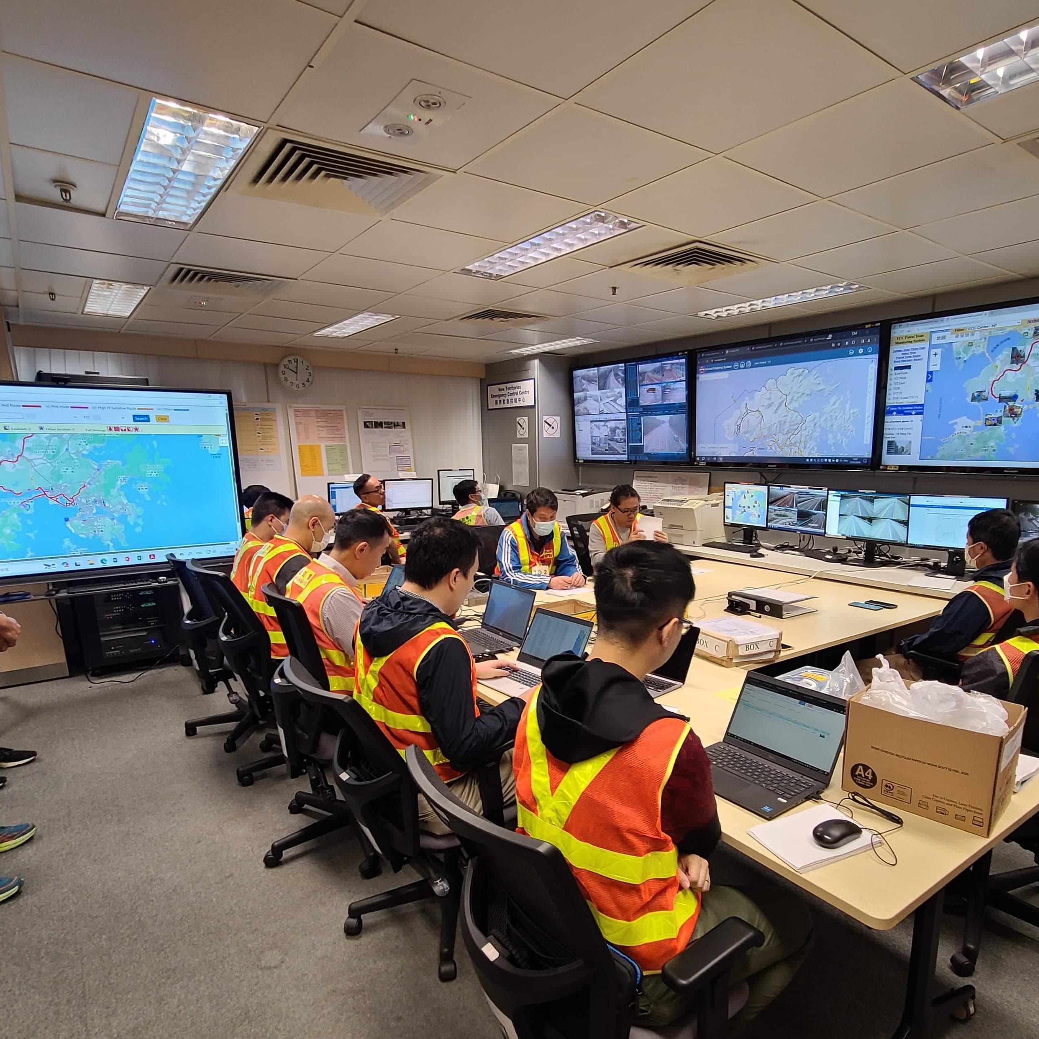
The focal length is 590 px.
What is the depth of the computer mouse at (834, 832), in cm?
126.5
